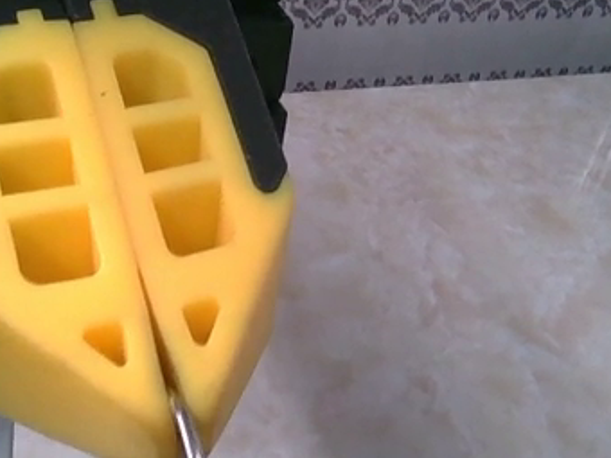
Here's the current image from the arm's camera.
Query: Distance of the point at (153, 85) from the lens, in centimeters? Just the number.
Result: 10.8
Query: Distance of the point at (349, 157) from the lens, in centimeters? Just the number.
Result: 65.2
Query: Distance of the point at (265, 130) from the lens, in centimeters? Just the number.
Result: 10.4
